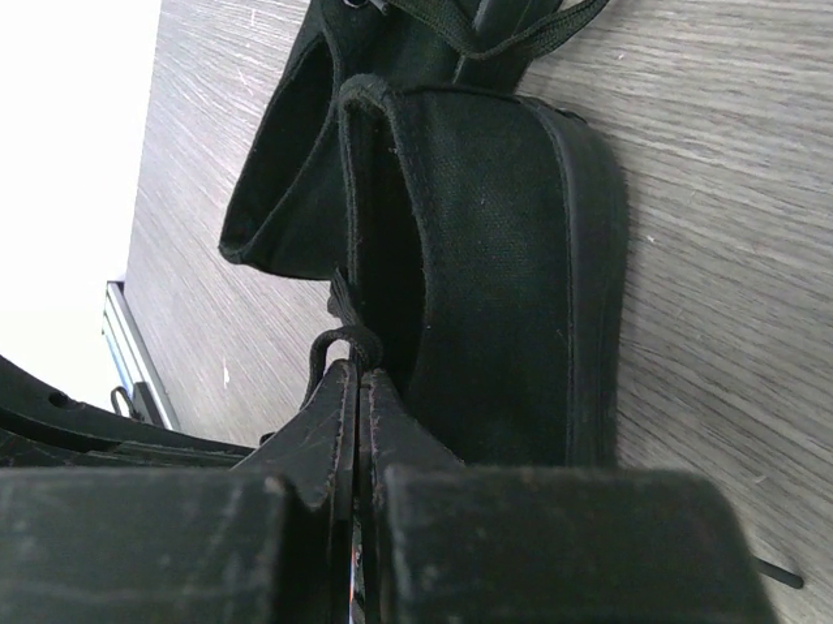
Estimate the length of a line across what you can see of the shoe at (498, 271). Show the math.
Physical size ≈ 7.7 cm
Endpoints: (349, 268), (624, 275)
Apparent size = √((624 - 349)² + (275 - 268)²) = 275 px
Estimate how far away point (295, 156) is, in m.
0.212
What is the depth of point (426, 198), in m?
0.140
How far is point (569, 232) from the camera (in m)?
0.146
